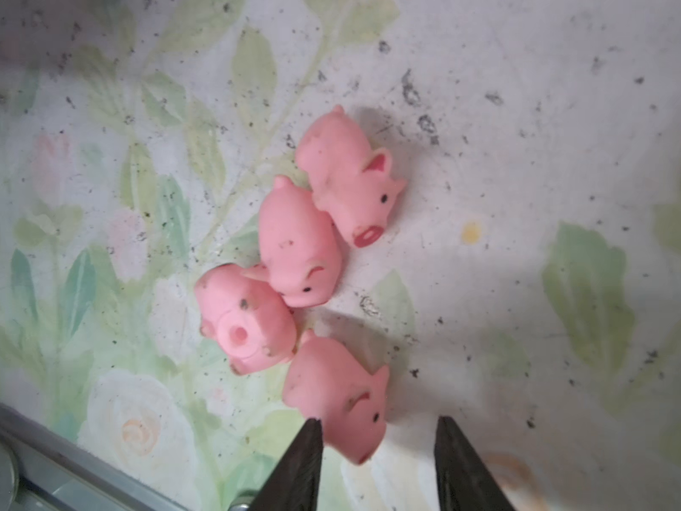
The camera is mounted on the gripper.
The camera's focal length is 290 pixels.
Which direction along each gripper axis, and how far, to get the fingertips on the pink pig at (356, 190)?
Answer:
0.6 cm left, 6.6 cm up, 3.6 cm forward.
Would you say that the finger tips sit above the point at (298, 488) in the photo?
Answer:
Yes.
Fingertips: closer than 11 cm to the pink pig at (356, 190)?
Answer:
Yes.
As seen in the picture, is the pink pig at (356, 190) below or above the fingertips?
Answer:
Above.
